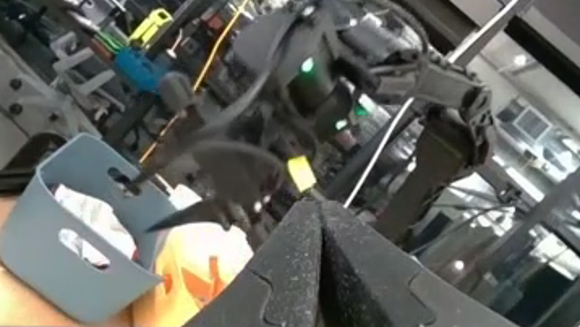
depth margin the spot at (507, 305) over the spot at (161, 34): 1.12 m.
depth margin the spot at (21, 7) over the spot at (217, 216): 3.00 m.
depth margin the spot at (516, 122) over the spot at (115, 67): 1.42 m.
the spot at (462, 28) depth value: 3.41 m.
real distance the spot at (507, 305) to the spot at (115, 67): 2.94 m.
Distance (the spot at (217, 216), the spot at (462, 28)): 3.31 m.
